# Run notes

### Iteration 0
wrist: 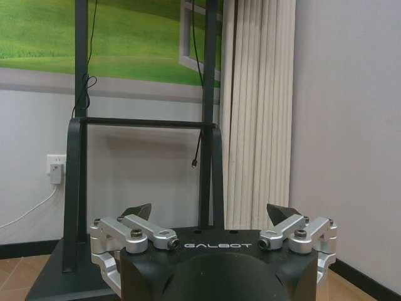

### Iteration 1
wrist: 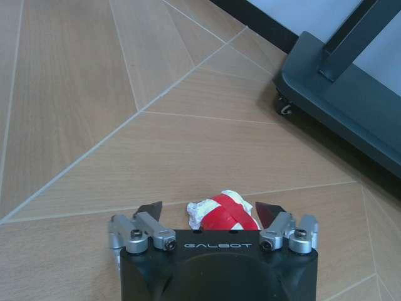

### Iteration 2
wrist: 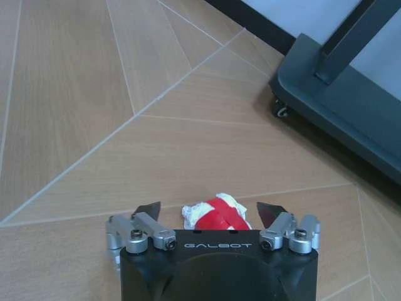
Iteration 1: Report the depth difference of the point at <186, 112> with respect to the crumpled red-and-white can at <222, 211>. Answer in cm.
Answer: Around 13.7 centimeters.
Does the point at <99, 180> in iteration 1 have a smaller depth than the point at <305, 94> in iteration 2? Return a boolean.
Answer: True
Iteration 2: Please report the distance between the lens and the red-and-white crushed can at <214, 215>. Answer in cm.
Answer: Around 23.8 centimeters.
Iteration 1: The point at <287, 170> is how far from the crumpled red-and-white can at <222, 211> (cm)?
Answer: Around 20.1 centimeters.
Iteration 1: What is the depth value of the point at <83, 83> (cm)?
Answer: Around 31.4 centimeters.
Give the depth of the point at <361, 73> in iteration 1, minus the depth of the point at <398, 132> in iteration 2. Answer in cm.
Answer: 15.2 centimeters.
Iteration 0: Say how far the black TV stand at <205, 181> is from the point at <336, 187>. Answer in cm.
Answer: Around 53.6 centimeters.
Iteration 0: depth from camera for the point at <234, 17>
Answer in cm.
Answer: Around 108.1 centimeters.
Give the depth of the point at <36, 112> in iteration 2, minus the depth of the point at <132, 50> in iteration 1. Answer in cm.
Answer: -14.3 centimeters.
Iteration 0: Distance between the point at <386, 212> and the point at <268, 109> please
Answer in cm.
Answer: Around 60.1 centimeters.
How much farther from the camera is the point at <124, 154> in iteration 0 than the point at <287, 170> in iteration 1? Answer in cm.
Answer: 70.4 centimeters.
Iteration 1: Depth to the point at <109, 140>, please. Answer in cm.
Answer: Around 27.8 centimeters.
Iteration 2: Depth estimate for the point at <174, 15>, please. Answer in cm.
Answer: Around 60.0 centimeters.
